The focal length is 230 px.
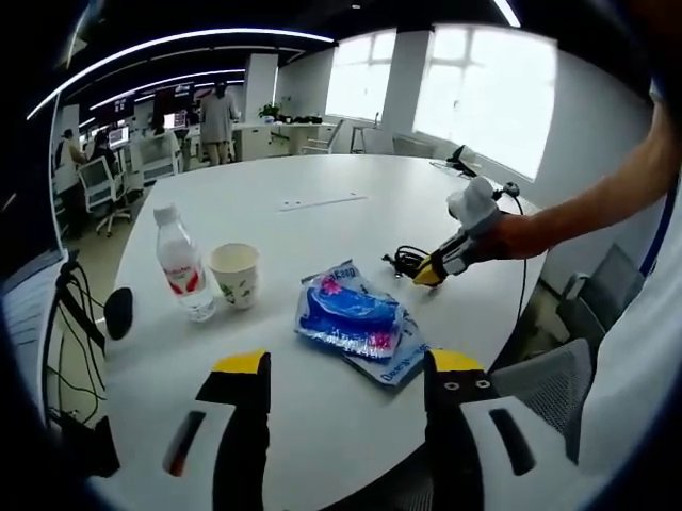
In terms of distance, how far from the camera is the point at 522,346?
3.521 feet

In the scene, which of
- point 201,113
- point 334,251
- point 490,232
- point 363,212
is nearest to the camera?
point 490,232

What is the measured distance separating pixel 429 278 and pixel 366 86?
4192 mm

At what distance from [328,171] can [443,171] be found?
89.0 centimetres

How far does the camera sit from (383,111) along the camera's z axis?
3.050 metres

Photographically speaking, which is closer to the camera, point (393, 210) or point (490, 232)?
point (490, 232)

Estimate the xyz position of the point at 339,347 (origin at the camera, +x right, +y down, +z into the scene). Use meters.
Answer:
(-0.011, 0.115, 0.262)

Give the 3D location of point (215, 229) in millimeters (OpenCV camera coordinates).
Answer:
(-311, -60, 462)

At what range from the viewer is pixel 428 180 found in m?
1.063

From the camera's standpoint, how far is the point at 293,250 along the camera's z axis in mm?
440

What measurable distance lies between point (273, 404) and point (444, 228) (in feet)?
2.015

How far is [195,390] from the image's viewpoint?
0.190 meters

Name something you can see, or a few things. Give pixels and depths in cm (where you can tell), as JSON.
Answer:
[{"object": "worktop", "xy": [352, 229], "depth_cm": 53.7}, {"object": "cable", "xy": [407, 259]}, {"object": "tissue pack", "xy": [352, 314], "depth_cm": 29.0}, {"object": "water bottle", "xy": [181, 261]}, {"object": "paper cup", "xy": [236, 273], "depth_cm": 25.6}]

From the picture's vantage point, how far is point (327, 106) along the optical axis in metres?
4.162

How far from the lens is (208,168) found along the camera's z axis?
32.70 inches

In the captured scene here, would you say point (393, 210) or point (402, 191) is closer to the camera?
point (393, 210)

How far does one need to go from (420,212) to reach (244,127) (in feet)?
9.704

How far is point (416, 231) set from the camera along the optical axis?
1.899ft
